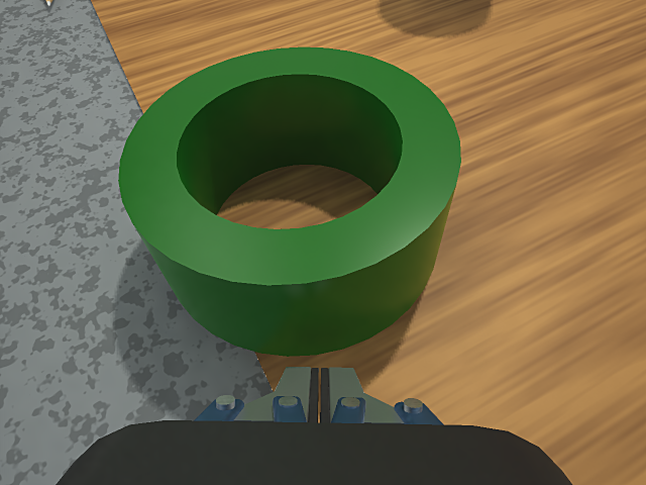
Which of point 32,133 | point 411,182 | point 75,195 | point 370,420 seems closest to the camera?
point 370,420

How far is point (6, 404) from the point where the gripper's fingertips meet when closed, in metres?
0.109

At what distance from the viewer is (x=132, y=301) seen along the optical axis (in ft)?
0.589

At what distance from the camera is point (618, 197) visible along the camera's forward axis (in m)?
0.197

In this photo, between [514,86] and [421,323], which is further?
[514,86]

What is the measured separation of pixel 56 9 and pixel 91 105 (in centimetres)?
12.4

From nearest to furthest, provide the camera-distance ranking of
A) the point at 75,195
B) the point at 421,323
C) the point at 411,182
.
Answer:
the point at 411,182 < the point at 421,323 < the point at 75,195

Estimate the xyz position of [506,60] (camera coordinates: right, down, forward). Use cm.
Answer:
(10.3, -10.2, 26.0)

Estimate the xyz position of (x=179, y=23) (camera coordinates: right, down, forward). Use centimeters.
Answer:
(-9.3, -14.1, 29.9)

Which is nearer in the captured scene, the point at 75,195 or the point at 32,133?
the point at 75,195

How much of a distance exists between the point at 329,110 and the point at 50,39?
0.729 feet

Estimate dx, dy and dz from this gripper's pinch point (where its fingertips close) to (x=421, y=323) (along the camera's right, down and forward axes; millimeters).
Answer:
(37, -15, 29)

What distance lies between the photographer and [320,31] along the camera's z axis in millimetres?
286

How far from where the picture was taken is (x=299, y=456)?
6.2cm

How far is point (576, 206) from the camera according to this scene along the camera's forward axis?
7.69 inches

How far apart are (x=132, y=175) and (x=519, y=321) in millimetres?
142

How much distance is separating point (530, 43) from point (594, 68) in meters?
0.038

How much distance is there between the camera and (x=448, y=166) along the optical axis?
0.478 feet

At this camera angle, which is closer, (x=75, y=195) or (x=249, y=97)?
(x=249, y=97)

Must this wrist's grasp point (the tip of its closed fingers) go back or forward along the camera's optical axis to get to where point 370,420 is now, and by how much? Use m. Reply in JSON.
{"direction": "back", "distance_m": 0.028}

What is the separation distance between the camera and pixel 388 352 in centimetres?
16.1

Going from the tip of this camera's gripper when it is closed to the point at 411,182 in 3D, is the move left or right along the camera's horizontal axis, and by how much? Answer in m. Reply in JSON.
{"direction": "right", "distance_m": 0.028}

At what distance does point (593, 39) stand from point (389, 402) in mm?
246

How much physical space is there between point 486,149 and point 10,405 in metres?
0.217

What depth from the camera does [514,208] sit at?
196 mm

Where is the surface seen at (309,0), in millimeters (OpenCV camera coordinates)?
(-9, -162, 310)

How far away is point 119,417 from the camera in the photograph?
153 millimetres
